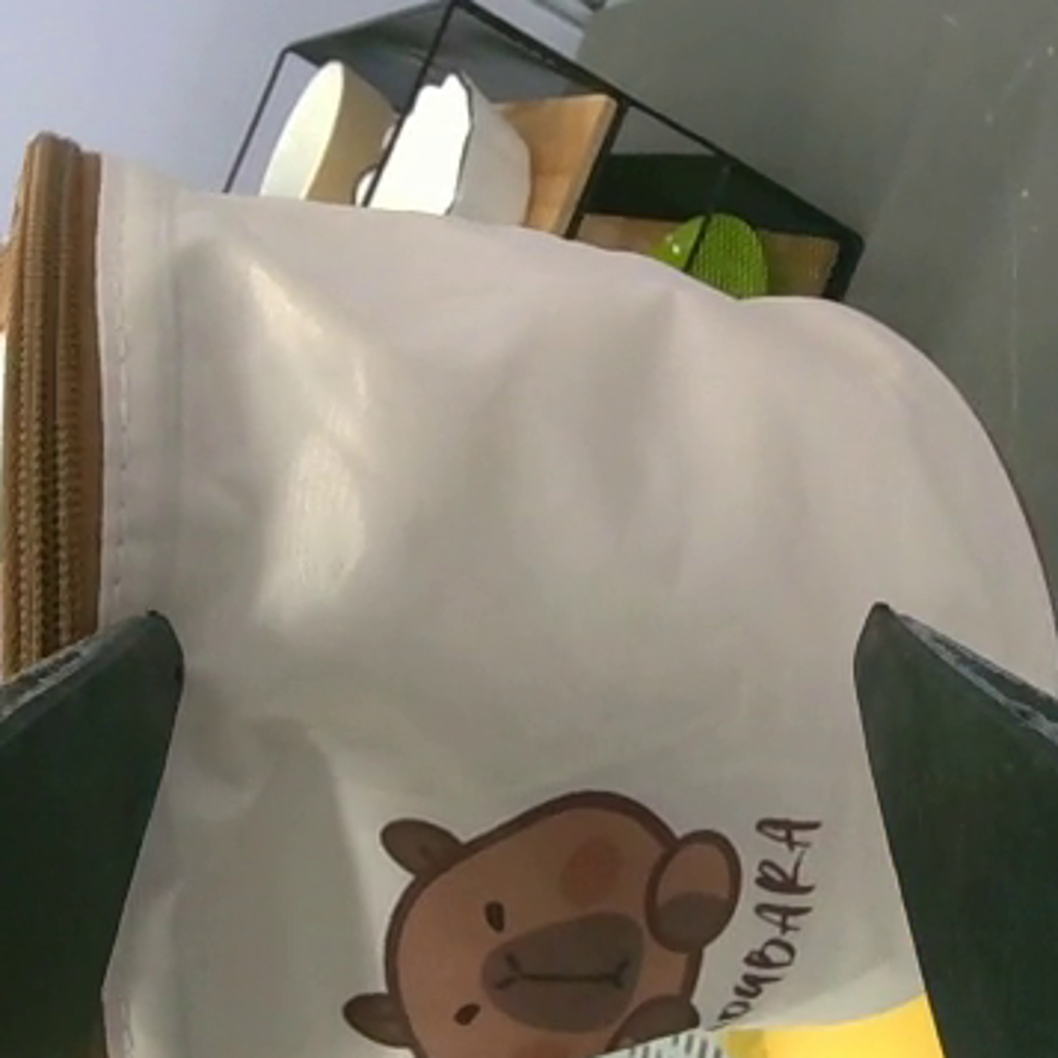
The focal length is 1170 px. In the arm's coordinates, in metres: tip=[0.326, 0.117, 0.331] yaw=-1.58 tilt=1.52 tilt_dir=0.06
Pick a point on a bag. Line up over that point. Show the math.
Bag: at (517, 529)
Going straight down, the gripper lands at: (809, 733)
Gap right in the picture ~ -0.004 m
Gap up in the picture ~ 0.019 m
Picture right, in the arm's axes = (cos(yaw), sin(yaw)) = (cos(-1.58), sin(-1.58)) = (-0.009, -1.000)
Picture up, in the arm's axes = (-sin(yaw), cos(yaw)) = (1.000, -0.009)
Move = gap right * picture right + gap up * picture up = -0.004 * (-0.009, -1.000) + 0.019 * (1.000, -0.009) = (0.019, 0.004) m
New position = tip + move = (0.326, 0.117) + (0.019, 0.004) = (0.345, 0.121) m
Length of the move = sqrt(0.019**2 + 0.004**2) = 0.019 m
Lined up already (within 0.02 m)? 0.019 < 0.02, so yes
